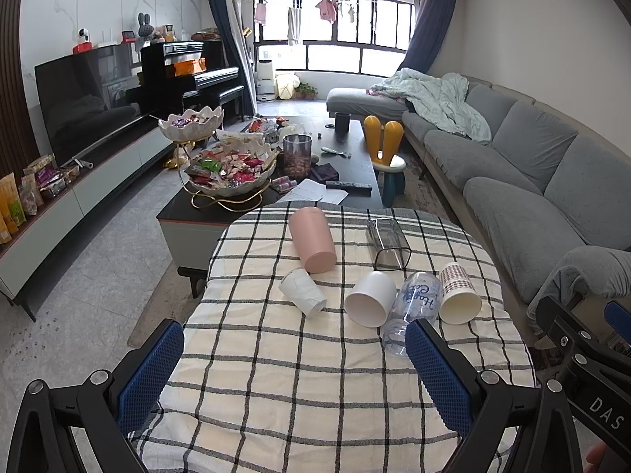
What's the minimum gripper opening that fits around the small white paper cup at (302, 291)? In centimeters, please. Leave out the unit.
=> 4.5
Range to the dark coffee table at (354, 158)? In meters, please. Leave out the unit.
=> 1.085
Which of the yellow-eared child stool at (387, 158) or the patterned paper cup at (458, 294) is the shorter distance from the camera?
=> patterned paper cup
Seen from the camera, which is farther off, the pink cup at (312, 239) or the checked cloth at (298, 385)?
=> pink cup
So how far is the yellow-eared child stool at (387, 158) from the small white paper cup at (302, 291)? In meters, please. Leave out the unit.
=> 1.237
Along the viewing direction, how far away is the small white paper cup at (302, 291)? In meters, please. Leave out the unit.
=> 0.385
